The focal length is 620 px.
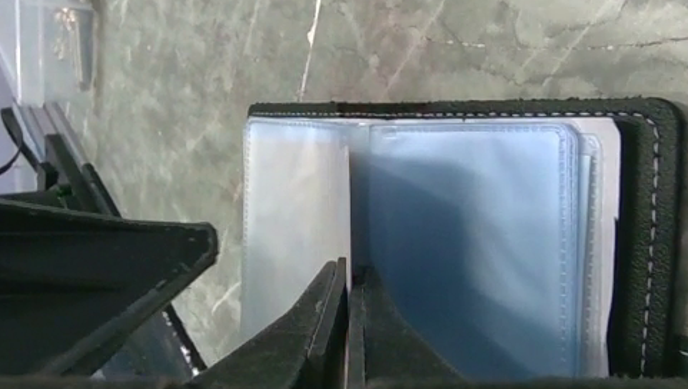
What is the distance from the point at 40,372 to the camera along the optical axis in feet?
0.60

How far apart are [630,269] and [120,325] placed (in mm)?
152

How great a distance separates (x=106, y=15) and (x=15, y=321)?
0.25m

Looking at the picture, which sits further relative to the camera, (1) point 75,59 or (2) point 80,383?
(1) point 75,59

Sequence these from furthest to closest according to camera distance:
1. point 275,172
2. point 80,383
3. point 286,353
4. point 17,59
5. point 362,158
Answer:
point 17,59 > point 275,172 > point 362,158 > point 286,353 > point 80,383

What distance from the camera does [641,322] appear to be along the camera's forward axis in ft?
0.35

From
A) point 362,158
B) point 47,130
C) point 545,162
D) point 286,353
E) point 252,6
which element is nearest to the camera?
point 286,353

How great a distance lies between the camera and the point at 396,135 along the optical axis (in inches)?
5.78

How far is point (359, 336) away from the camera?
0.10 metres

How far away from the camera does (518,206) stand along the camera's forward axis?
0.12m

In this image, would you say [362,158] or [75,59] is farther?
[75,59]

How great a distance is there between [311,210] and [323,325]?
8.0 centimetres

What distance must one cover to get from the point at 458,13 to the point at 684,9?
0.175 feet

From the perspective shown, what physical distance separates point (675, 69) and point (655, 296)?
0.129 ft

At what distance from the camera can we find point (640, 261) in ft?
0.35

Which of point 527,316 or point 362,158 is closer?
point 527,316

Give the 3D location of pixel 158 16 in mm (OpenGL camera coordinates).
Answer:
(-90, 87, -307)

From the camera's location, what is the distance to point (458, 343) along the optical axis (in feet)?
0.44

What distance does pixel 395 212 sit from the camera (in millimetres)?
147

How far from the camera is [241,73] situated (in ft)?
0.78

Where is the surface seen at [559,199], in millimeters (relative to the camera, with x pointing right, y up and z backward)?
(40, -1, -113)

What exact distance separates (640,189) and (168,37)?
24.8cm

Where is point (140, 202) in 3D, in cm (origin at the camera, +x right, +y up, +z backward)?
(-11.6, -0.5, -36.0)
